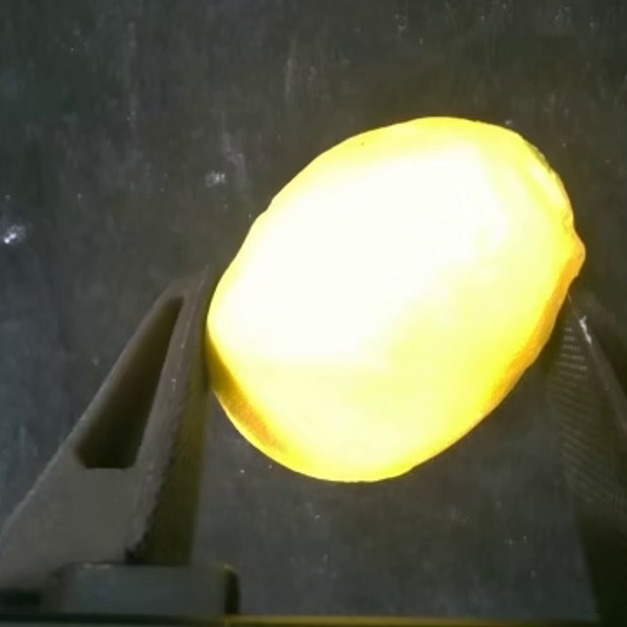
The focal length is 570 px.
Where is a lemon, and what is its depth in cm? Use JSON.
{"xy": [392, 293], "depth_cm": 9.3}
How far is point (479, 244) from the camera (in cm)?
9.2
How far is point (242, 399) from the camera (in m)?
0.106
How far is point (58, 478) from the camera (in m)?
0.082
